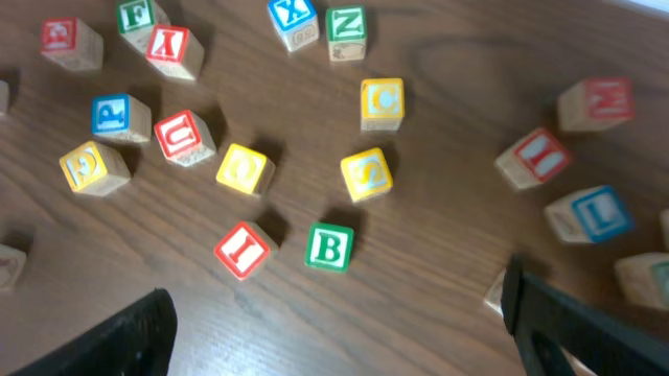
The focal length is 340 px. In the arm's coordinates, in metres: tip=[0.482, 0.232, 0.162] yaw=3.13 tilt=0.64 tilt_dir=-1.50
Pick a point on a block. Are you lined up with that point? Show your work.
Block: at (94, 166)
Spot straight below the gripper: (344, 276)
Offset right in the image ≈ -0.188 m
Offset up in the image ≈ 0.079 m
Image right, in the arm's axes = (cos(yaw), sin(yaw)) = (cos(3.13), sin(3.13)) = (-1.000, 0.012)
Image up, in the arm's axes = (-sin(yaw), cos(yaw)) = (-0.012, -1.000)
Move = offset right × image right + offset up × image up = -0.188 × (-1.000, 0.012) + 0.079 × (-0.012, -1.000) = (0.187, -0.081) m
Goal = tip + move = (0.482, 0.232) + (0.187, -0.081) = (0.669, 0.151) m
Distance to move = √(0.187² + (-0.081)²) = 0.204 m
Lined up (within 0.02 m)? 0.204 ≥ 0.02, so no
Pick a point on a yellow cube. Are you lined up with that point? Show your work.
Yellow cube: at (366, 171)
Spot straight below the gripper: (344, 276)
Offset right in the image ≈ 0.015 m
Offset up in the image ≈ 0.074 m
Image right, in the arm's axes = (cos(yaw), sin(yaw)) = (cos(3.13), sin(3.13)) = (-1.000, 0.012)
Image up, in the arm's axes = (-sin(yaw), cos(yaw)) = (-0.012, -1.000)
Move = offset right × image right + offset up × image up = 0.015 × (-1.000, 0.012) + 0.074 × (-0.012, -1.000) = (-0.016, -0.074) m
Goal = tip + move = (0.482, 0.232) + (-0.016, -0.074) = (0.466, 0.158) m
Distance to move = √((-0.016)² + (-0.074)²) = 0.076 m
Lined up (within 0.02 m)? 0.076 ≥ 0.02, so no
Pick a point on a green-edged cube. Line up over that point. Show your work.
Green-edged cube: at (345, 19)
Spot straight below the gripper: (344, 276)
Offset right in the image ≈ 0.001 m
Offset up in the image ≈ 0.193 m
Image right, in the arm's axes = (cos(yaw), sin(yaw)) = (cos(3.13), sin(3.13)) = (-1.000, 0.012)
Image up, in the arm's axes = (-sin(yaw), cos(yaw)) = (-0.012, -1.000)
Move = offset right × image right + offset up × image up = 0.001 × (-1.000, 0.012) + 0.193 × (-0.012, -1.000) = (-0.003, -0.193) m
Goal = tip + move = (0.482, 0.232) + (-0.003, -0.193) = (0.479, 0.039) m
Distance to move = √((-0.003)² + (-0.193)²) = 0.193 m
Already lined up (within 0.02 m)? 0.193 ≥ 0.02, so no
